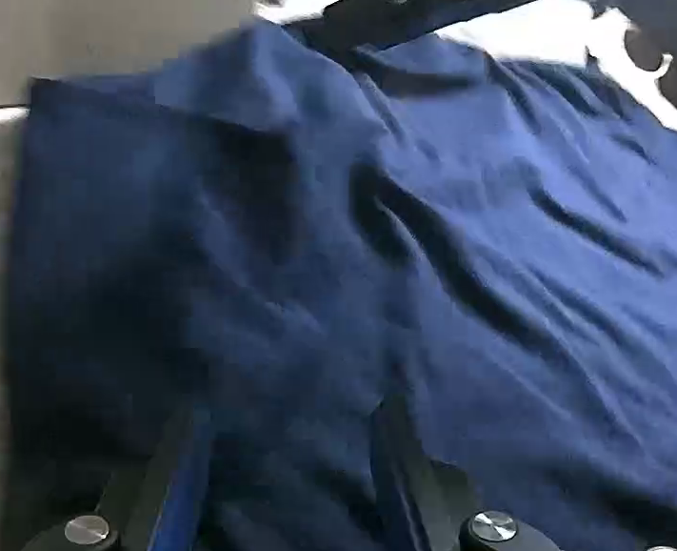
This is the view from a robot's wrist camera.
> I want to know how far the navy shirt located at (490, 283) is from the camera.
About 26.6 cm
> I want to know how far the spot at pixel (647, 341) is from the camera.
About 27.8 cm
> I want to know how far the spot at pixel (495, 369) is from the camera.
About 23.8 cm
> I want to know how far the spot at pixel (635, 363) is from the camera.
About 26.6 cm
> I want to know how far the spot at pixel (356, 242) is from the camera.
About 26.1 cm
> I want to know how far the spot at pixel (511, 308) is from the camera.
About 26.0 cm
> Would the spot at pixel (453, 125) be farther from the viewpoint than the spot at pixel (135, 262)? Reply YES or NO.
YES
